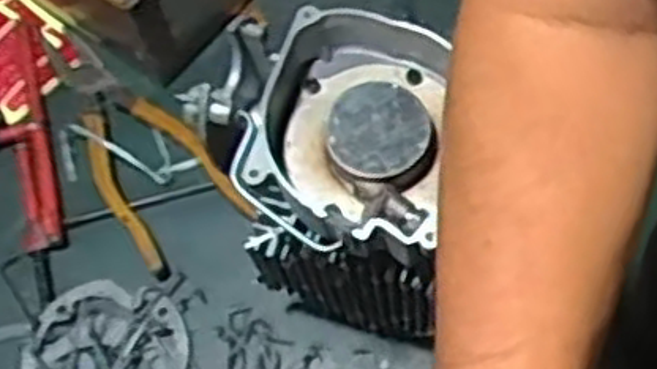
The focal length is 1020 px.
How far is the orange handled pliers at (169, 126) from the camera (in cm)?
69.0
